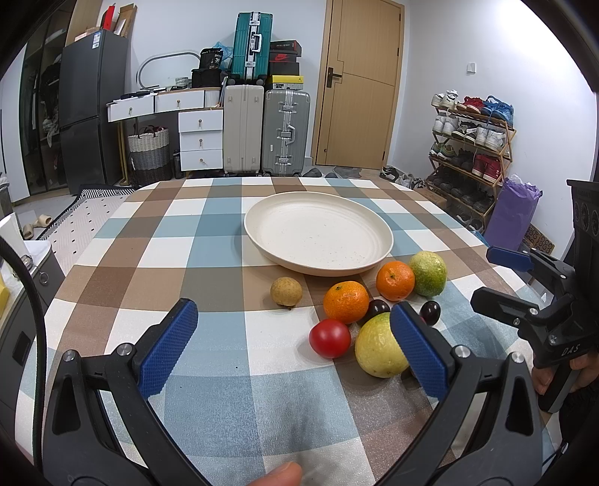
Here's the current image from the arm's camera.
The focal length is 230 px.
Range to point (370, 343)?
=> 5.3 in
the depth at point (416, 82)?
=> 78.5 in
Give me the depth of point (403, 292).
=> 7.6 in
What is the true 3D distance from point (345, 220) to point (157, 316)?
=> 10.9 in
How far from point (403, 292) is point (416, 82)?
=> 115.0 in
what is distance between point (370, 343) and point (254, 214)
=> 8.5 in
